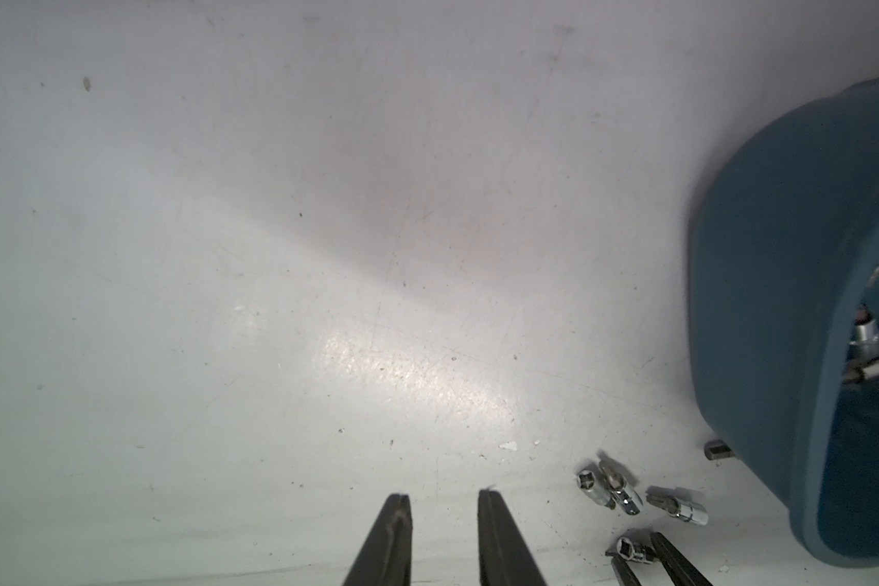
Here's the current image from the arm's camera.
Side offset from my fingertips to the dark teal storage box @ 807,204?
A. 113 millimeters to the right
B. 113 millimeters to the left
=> A
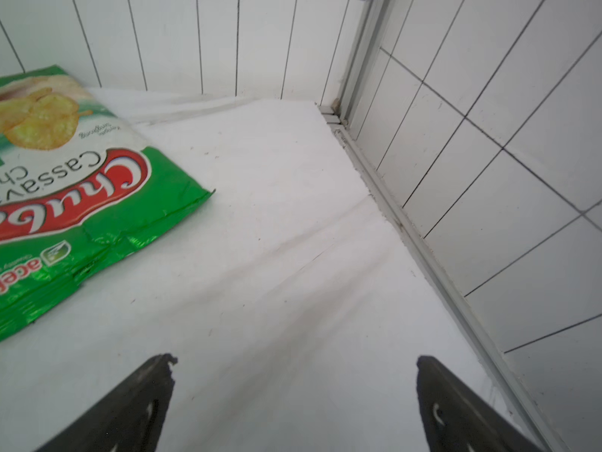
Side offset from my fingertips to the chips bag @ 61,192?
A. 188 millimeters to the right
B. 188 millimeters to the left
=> B
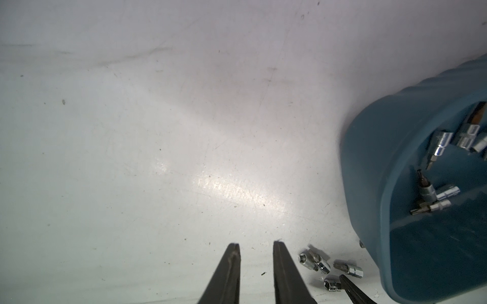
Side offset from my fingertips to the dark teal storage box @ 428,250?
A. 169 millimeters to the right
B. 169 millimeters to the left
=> A
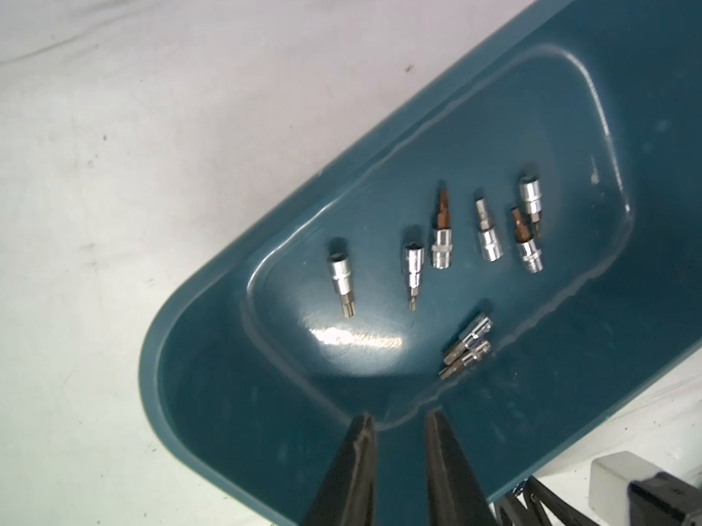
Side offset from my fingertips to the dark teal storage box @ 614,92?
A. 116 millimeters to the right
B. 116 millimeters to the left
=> A
